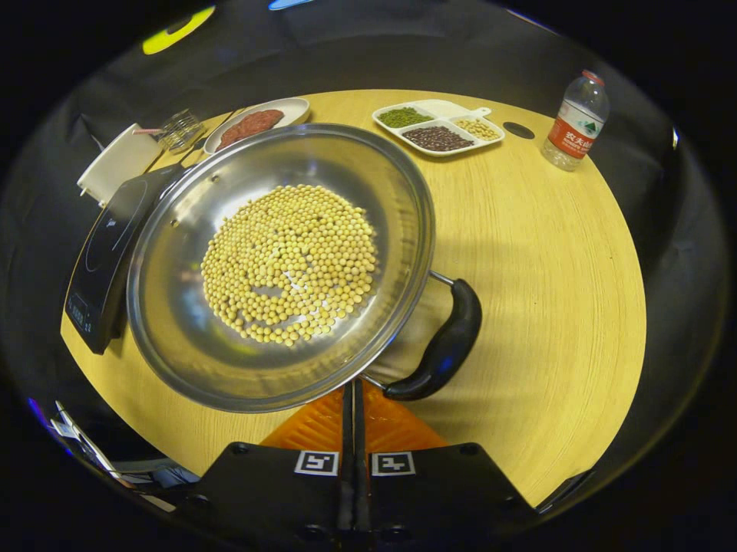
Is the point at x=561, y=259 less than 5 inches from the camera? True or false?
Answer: false
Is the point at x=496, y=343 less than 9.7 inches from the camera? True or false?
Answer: true
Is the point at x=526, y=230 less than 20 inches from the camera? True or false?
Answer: true
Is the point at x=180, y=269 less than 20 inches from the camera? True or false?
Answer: true
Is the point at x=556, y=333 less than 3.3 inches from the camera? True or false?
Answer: false
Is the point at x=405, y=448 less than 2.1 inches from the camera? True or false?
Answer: false
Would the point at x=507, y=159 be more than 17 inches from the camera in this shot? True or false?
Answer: false
